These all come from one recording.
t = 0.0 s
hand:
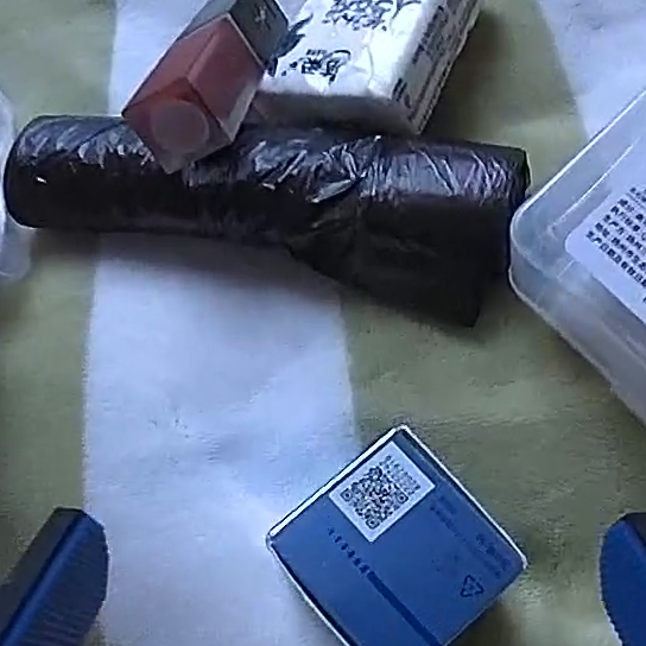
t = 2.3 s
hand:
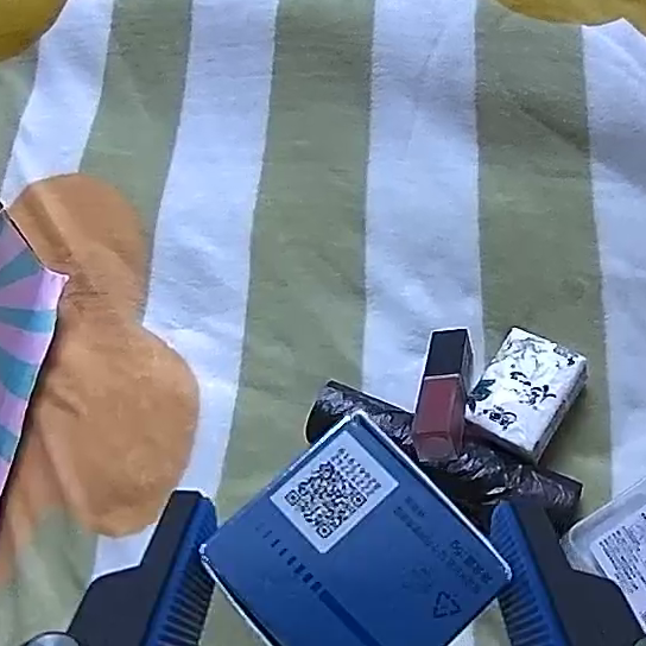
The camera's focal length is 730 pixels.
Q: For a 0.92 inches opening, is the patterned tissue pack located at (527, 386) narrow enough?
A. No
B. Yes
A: A. No
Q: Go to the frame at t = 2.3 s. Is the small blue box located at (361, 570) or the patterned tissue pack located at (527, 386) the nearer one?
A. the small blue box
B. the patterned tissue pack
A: A. the small blue box
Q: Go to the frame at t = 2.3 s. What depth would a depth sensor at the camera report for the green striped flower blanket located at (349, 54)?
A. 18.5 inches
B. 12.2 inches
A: A. 18.5 inches
